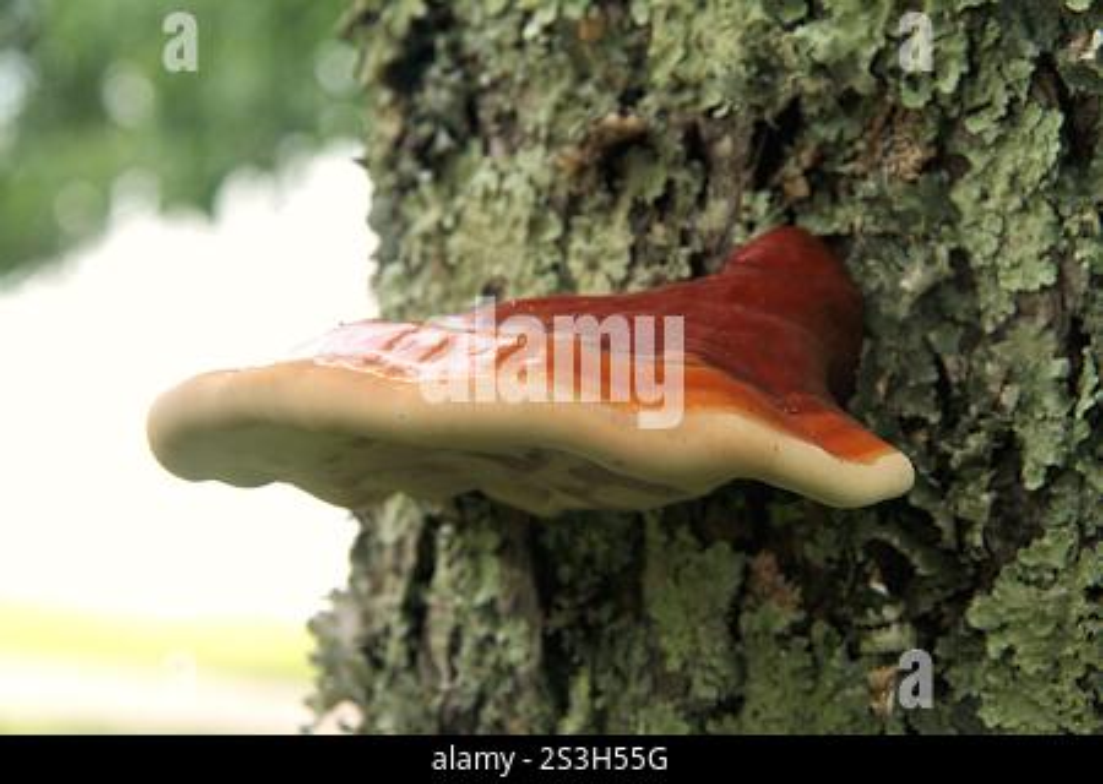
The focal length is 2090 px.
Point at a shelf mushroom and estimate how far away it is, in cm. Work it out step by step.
Pixel: (562, 398)
Endpoints: (150, 434), (849, 376)
Apparent span = sqrt((849 - 150)^2 + (434 - 376)^2) = 701 px
True span ≈ 14.5 cm
Depth = focal length * true span / apparent span = 2090 * 14.5 / 701 = 43.2 cm
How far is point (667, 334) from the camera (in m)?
0.452
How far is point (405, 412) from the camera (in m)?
0.418
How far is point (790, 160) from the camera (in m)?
0.528
